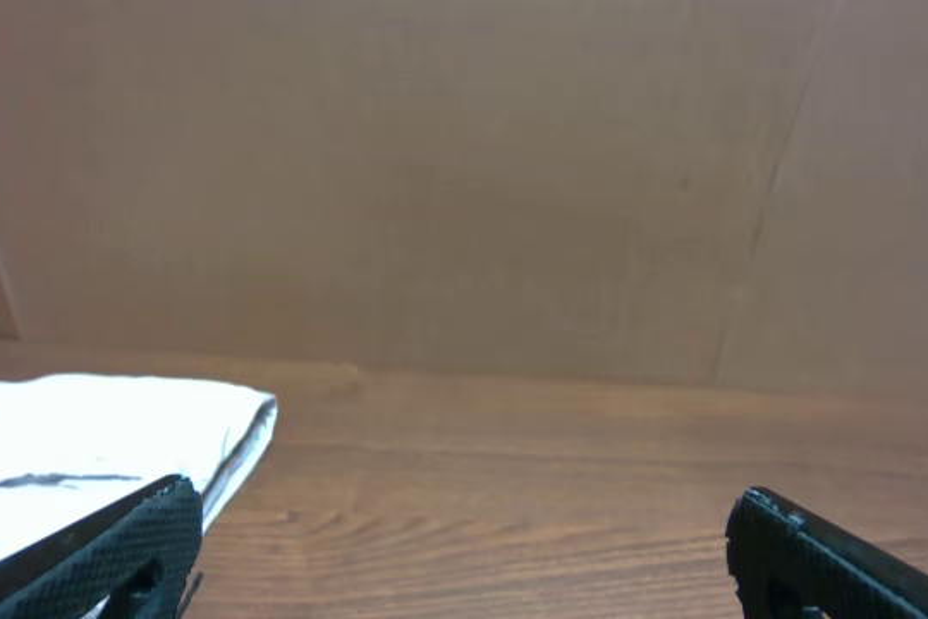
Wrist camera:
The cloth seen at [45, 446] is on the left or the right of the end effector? left
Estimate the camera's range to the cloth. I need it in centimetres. 39.9
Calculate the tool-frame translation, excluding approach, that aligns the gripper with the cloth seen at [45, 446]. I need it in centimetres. 30.7 to the left; 19.1 down
